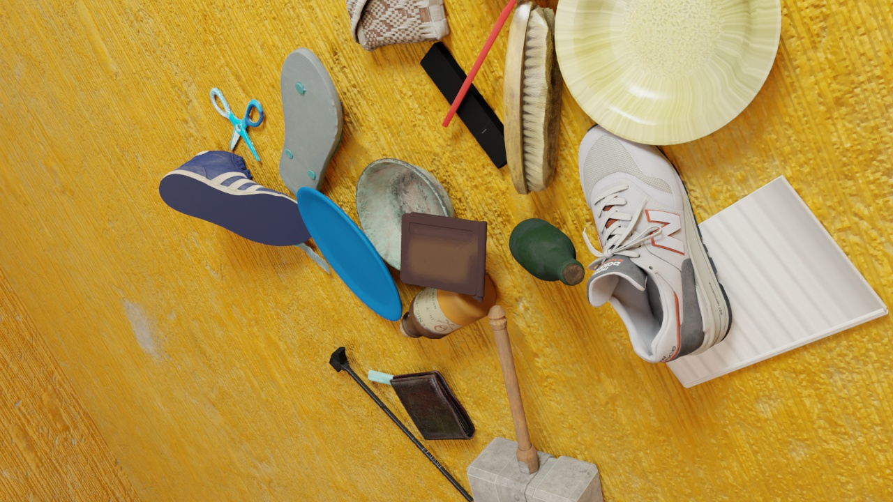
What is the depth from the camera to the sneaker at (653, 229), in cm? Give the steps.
Edge pixels: (592, 128), (681, 357)
Real size across the line of sight ≈ 22.3 cm
Size in the image = sqrt((681 - 592)^2 + (357 - 128)^2) = 246 px
Focal length ≈ 640 px
Distance from the camera = focal length * real size / size in the image = 640 * 22.3 / 246 = 58.0 cm
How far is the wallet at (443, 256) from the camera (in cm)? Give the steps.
Edge pixels: (403, 214), (481, 300)
Real size across the line of sight ≈ 13.6 cm
Size in the image = sqrt((481 - 403)^2 + (300 - 214)^2) = 116 px
Distance from the camera = focal length * real size / size in the image = 640 * 13.6 / 116 = 75.0 cm
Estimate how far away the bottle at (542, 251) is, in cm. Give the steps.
Edge pixels: (515, 227), (581, 281)
Real size across the line of sight ≈ 8.4 cm
Size in the image = sqrt((581 - 515)^2 + (281 - 227)^2) = 85 px
Distance from the camera = focal length * real size / size in the image = 640 * 8.4 / 85 = 63.2 cm
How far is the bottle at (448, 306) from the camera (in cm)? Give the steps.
Edge pixels: (400, 322), (497, 298)
Real size across the line of sight ≈ 13.0 cm
Size in the image = sqrt((497 - 400)^2 + (322 - 298)^2) = 100 px
Distance from the camera = focal length * real size / size in the image = 640 * 13.0 / 100 = 83.2 cm
